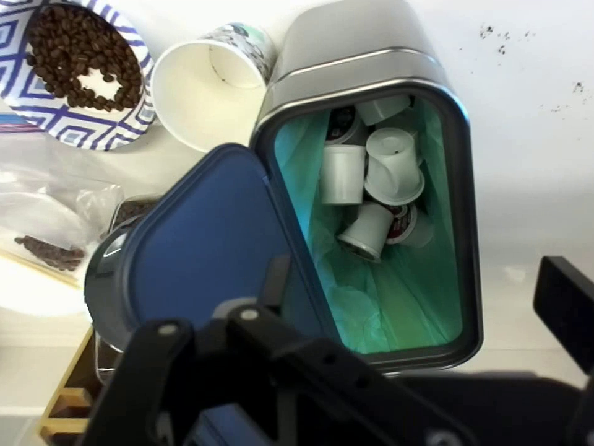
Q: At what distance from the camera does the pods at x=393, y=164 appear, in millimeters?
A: ~343 millimeters
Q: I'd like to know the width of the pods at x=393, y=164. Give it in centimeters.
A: ~4.0 centimeters
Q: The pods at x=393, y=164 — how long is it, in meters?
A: ~0.061 meters
